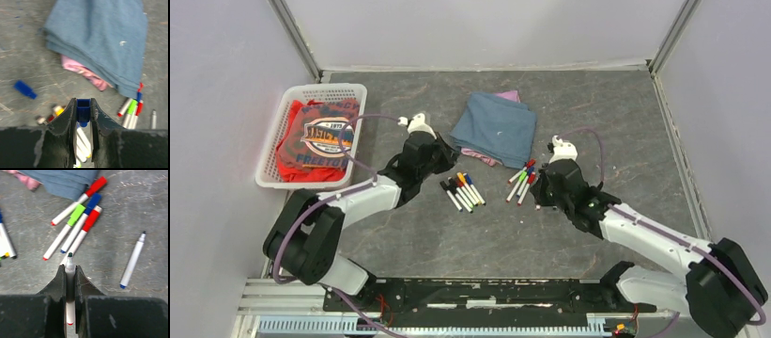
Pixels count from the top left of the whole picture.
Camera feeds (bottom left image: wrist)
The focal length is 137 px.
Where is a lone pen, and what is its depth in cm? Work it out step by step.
Location: (132, 261)
Endpoints: (121, 287), (145, 231)
Span in pixels = √((145 - 121)² + (287 - 231)²) = 61 px
Actual span ≈ 8.6 cm
Distance from the camera = focal length × actual span / span in pixels = 137 × 8.6 / 61 = 19.3 cm
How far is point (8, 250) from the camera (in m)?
0.247
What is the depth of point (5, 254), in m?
0.250
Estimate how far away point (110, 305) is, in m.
0.033
